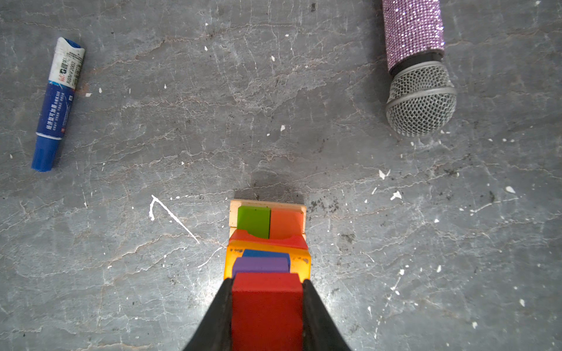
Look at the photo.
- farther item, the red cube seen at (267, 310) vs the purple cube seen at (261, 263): the purple cube
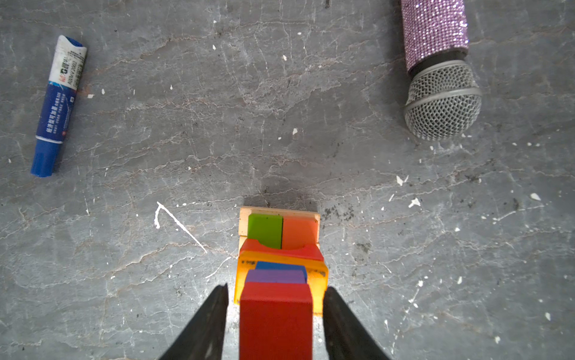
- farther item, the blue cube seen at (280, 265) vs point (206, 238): point (206, 238)
